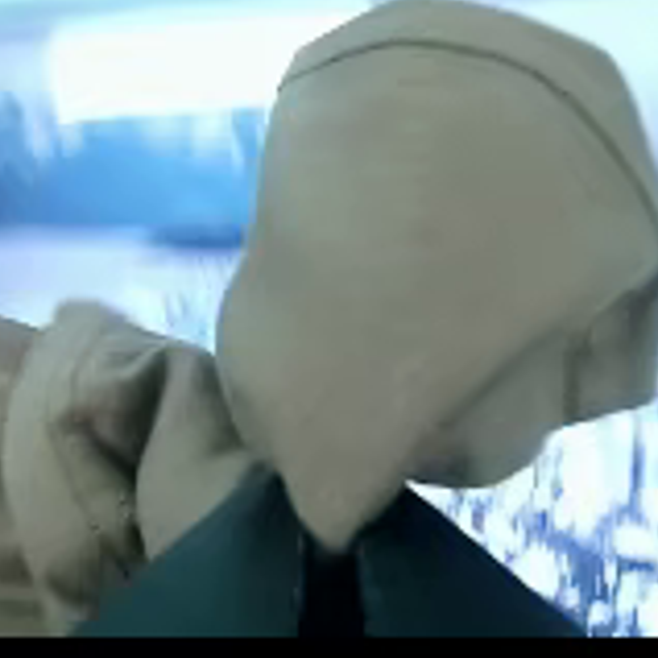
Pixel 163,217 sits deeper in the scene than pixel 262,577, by 65.6 cm.
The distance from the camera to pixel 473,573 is 11.5 cm.
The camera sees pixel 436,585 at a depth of 10.9 cm.
